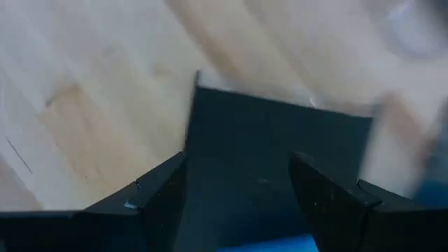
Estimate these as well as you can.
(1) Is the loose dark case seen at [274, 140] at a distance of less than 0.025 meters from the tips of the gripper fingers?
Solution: No.
